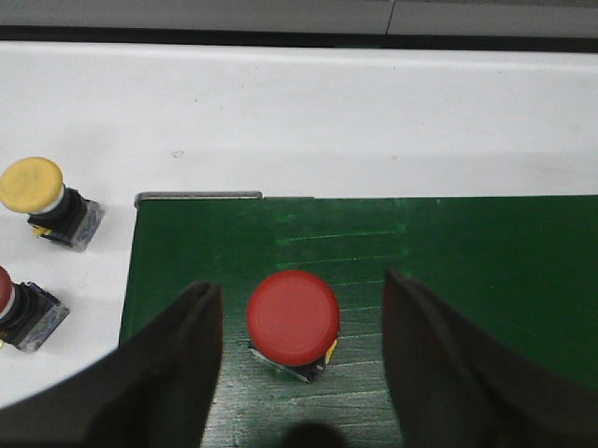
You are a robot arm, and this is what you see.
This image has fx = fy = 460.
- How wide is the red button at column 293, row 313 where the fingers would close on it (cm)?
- About 3.8 cm
